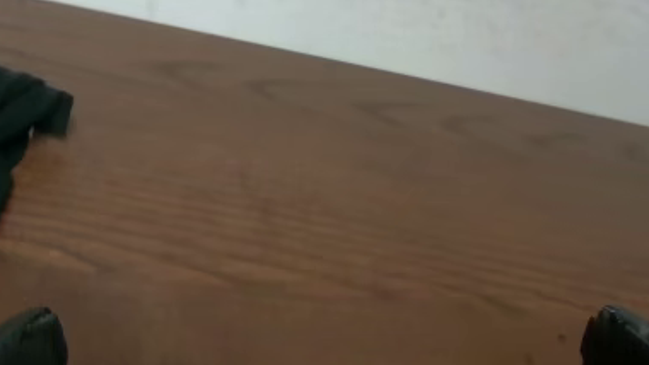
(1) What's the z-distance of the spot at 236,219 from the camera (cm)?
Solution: 36.8 cm
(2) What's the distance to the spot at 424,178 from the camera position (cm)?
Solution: 47.3 cm
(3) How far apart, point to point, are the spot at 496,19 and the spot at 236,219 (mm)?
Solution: 410 mm
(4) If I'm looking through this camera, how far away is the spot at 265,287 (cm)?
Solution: 32.9 cm
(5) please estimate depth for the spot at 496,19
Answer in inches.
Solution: 24.2 in
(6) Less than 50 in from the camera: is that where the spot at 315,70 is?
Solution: yes
